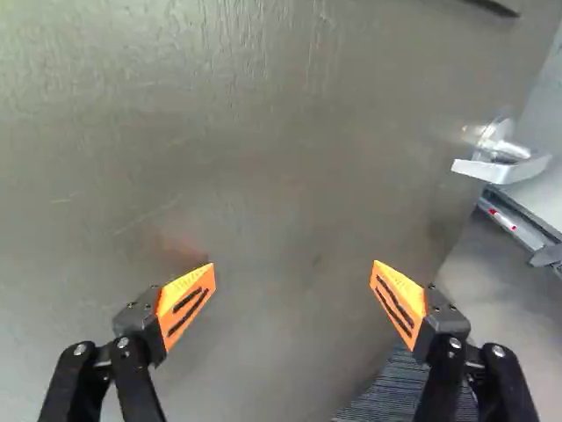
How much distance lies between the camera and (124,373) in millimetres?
87

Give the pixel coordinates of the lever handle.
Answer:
(505,166)

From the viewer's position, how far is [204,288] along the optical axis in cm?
17.7

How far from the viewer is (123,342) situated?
0.322 ft

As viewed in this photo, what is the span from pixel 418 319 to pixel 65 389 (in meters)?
0.168

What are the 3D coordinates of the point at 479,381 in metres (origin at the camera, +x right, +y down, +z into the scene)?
(0.096, 0.080, 0.100)

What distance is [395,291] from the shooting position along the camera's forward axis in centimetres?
14.2

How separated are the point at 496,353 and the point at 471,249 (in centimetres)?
127.8

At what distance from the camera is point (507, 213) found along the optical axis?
2.454 feet

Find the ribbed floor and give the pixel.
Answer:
(383, 391)

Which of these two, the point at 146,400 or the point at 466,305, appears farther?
the point at 466,305

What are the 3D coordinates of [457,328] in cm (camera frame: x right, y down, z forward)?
(8.8, 5.6, 10.7)

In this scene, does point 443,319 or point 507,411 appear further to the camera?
point 443,319

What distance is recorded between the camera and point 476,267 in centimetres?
101.4

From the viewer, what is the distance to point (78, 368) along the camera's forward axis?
3.46 inches

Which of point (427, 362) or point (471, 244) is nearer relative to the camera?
point (427, 362)

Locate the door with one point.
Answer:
[263,175]

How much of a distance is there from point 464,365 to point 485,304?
4.064 ft

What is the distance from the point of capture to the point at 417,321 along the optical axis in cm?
11.8

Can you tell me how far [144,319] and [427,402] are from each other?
134mm
